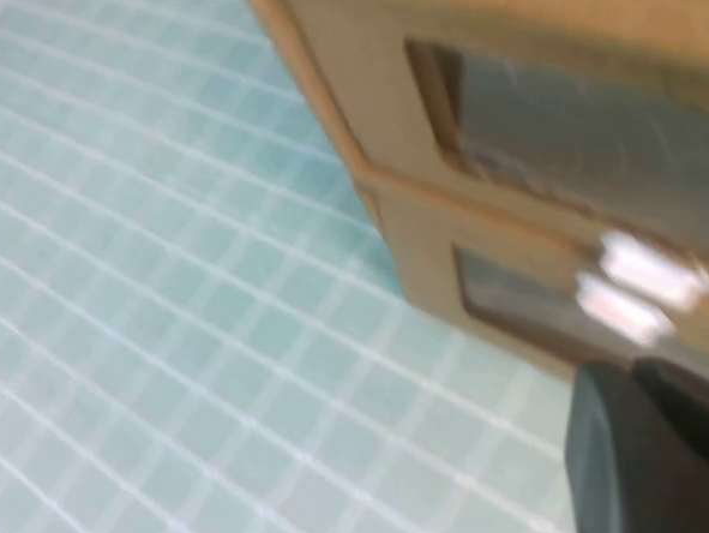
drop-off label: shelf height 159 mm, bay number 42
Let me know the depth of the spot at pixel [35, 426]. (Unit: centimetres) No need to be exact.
approximately 53 centimetres
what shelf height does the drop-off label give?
159 mm
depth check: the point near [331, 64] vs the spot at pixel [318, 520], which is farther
the spot at pixel [318, 520]
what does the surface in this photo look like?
it's a pale blue-green surface with a grid of white lines, like a checked cloth.
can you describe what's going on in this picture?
it's a blurry view of a light teal surface with a white grid pattern. on the right there are what look like two stacked brown cardboard boxes with clear window panels and some bright white glare. a dark grey and black shape, probably part of the gripper, pokes in at the bottom right corner.
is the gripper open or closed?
can't tell from this view
